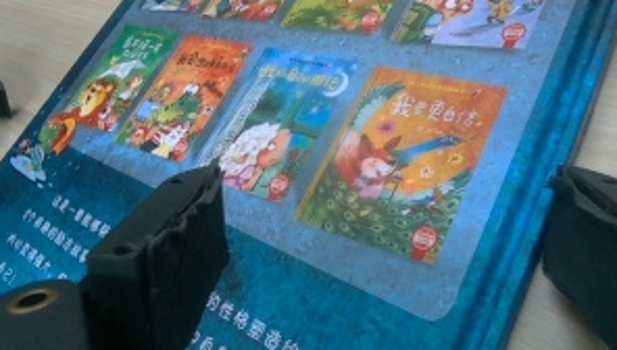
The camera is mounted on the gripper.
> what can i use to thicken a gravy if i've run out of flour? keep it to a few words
cornstarch mixed with cold water
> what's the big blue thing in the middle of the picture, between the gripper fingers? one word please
book
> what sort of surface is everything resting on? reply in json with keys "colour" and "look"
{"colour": "light beige", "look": "wood grain"}
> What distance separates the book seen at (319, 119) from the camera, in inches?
5.7
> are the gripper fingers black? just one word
yes
